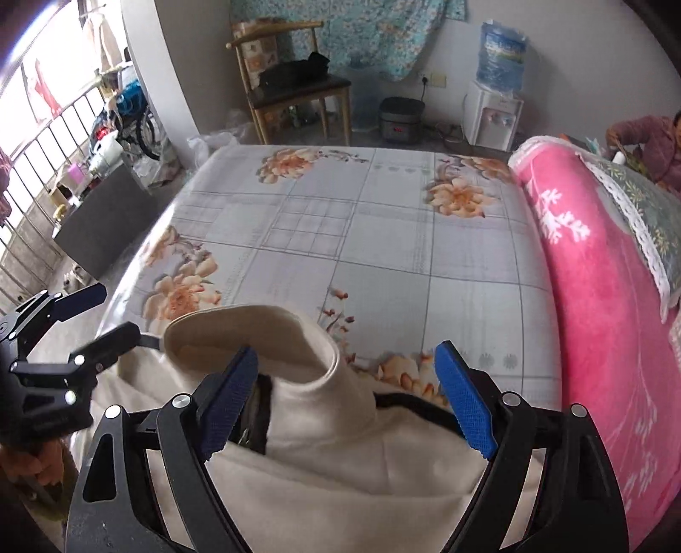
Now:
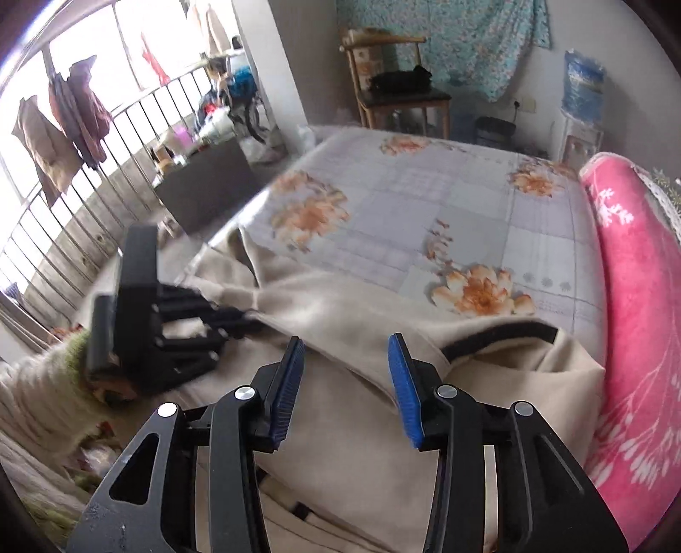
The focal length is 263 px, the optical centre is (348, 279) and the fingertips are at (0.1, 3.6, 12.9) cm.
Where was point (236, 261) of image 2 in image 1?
[120, 380]
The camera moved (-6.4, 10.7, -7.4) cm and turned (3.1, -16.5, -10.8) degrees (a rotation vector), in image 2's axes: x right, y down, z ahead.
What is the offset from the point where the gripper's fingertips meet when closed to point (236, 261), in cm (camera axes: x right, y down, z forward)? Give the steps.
Same point in image 1: (120, 380)
Lens distortion: too large to triangulate
Depth ≈ 33.4 cm
Right of the camera ≈ -15.2 cm
Down from the camera ≈ -2.5 cm
Offset = (right, down, depth) - fingertips = (-15.2, -2.5, 33.4) - (0.1, 3.6, 12.9) = (-15.3, -6.1, 20.5) cm
Between the fingers? no
